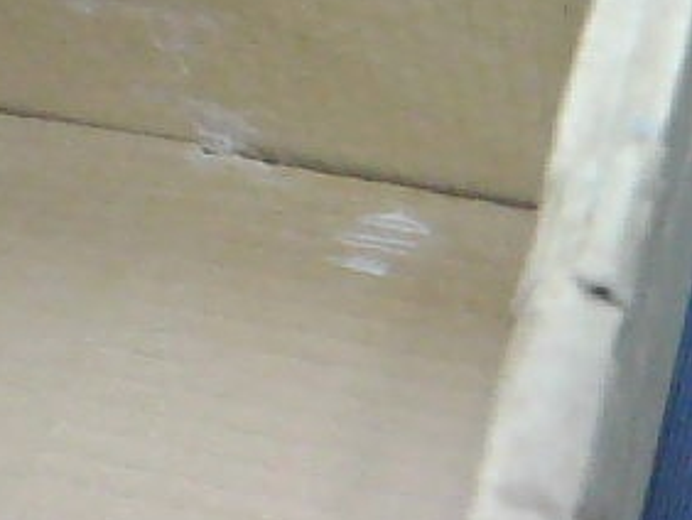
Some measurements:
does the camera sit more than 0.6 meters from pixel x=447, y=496 Nope.
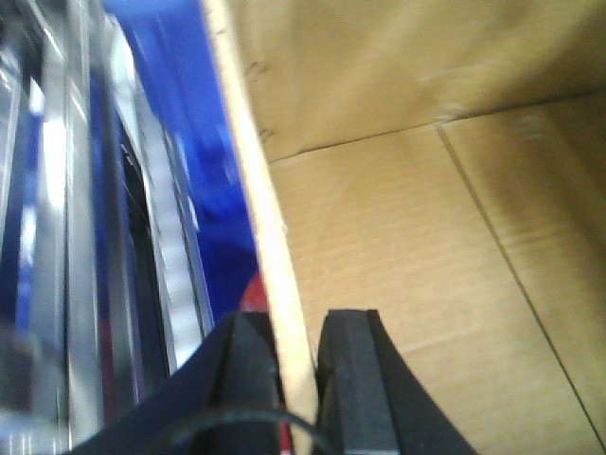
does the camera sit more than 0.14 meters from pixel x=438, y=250 Yep.
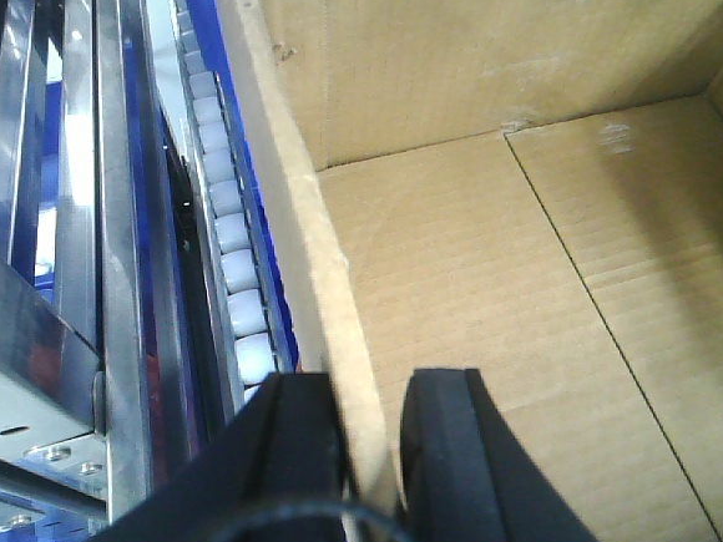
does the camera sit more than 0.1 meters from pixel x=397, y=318 Yep.
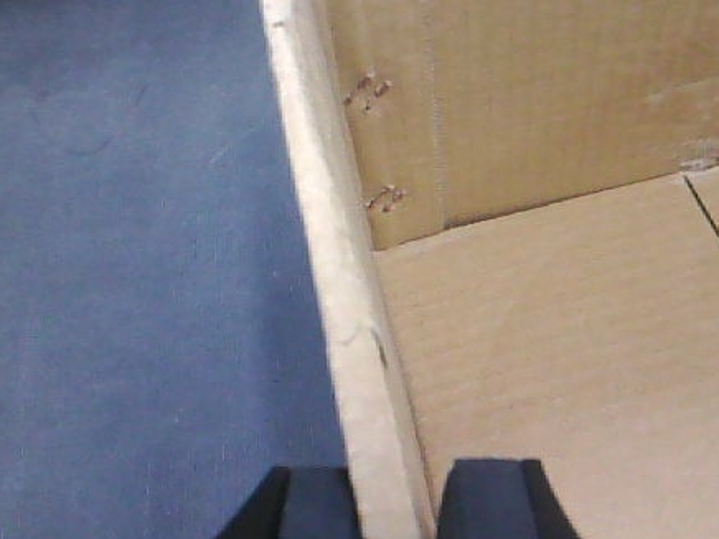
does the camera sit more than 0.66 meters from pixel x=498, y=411 Nope.
